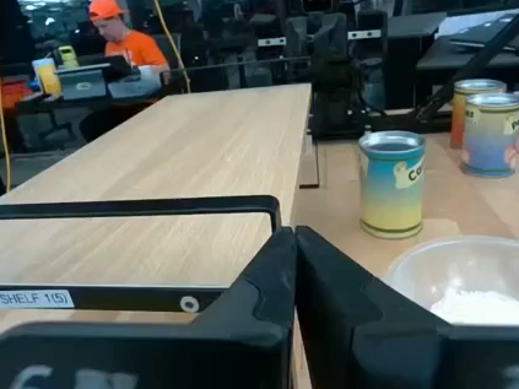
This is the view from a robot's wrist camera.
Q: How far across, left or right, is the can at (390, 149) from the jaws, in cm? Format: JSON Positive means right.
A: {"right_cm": 12.6}
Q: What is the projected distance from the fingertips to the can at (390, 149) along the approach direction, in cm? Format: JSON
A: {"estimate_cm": 28.7}
